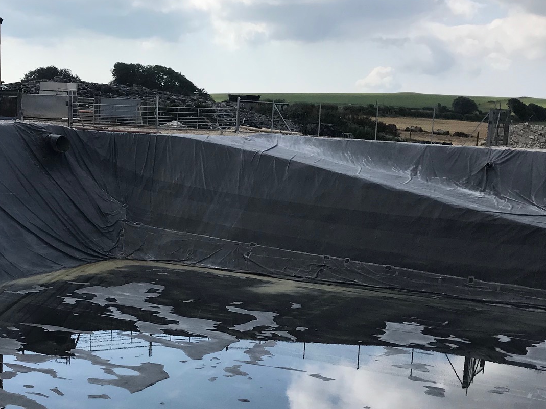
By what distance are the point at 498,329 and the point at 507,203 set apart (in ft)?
14.2

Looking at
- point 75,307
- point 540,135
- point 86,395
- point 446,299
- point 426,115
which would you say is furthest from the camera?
point 426,115

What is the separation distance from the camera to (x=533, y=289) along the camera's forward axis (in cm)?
1489

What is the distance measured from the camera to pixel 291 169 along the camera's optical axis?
17.5 metres

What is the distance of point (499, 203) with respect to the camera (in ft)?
53.9

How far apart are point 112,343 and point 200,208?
24.4 feet

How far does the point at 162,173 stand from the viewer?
60.8 feet

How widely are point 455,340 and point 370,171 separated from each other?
20.6ft

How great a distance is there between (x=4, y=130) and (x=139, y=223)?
12.2 feet

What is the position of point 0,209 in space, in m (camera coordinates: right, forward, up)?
(-5.55, 15.53, -0.08)

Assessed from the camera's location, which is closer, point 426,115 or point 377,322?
point 377,322

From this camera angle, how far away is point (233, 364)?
10092mm

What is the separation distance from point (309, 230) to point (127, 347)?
7.01 meters

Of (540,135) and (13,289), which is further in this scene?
(540,135)

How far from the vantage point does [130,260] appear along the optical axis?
17.3 metres

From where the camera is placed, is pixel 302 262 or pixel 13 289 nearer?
pixel 13 289

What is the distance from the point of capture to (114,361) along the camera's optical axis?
986cm

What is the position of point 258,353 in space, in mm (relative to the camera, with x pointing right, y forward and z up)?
(-200, 10670, -2042)

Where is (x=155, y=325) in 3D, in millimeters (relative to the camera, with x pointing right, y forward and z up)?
(-1791, 11725, -1844)

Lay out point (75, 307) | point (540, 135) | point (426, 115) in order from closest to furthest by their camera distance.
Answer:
1. point (75, 307)
2. point (540, 135)
3. point (426, 115)

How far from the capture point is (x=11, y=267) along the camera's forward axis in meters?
14.6

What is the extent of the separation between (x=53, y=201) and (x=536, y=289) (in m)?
10.00

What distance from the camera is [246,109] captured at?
88.9ft
